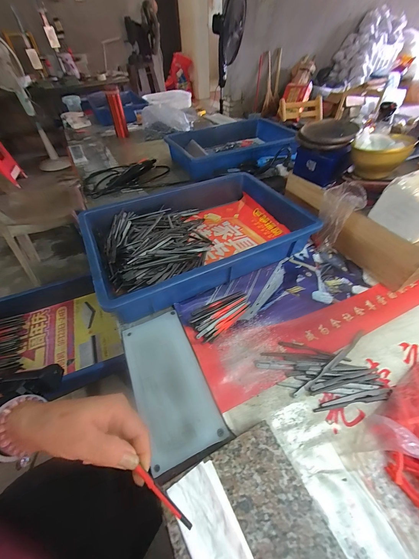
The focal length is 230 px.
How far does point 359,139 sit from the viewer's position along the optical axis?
1.402 feet

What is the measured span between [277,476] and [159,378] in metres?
0.18

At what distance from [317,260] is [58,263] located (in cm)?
161.9

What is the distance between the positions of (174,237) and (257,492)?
40.0cm

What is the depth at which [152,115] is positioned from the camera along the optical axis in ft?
3.82

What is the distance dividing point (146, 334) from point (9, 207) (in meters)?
1.44

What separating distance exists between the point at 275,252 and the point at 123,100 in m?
1.72

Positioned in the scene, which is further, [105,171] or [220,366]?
[105,171]

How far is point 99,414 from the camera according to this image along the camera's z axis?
225mm

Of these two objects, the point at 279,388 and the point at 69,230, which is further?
the point at 69,230

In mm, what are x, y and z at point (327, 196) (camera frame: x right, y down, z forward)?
(217, -153, 414)

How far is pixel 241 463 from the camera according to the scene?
24.1 cm

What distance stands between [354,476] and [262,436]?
0.354 ft

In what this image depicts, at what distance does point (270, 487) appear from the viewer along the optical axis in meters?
0.23

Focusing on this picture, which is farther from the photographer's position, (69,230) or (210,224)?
(69,230)

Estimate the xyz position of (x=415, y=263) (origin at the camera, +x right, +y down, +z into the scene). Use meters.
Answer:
(0.338, -0.025, 0.370)

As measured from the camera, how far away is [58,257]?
1.53m

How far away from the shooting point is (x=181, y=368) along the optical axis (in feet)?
1.07

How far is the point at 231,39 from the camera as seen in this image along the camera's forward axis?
1960 mm

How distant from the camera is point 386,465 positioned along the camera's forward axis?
0.26 metres

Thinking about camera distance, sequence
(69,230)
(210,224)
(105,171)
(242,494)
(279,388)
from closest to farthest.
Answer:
(242,494) → (279,388) → (210,224) → (105,171) → (69,230)

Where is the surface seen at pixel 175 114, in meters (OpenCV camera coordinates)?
(-0.151, -0.742, 1.015)

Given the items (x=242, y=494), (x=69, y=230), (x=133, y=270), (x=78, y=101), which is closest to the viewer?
(x=242, y=494)
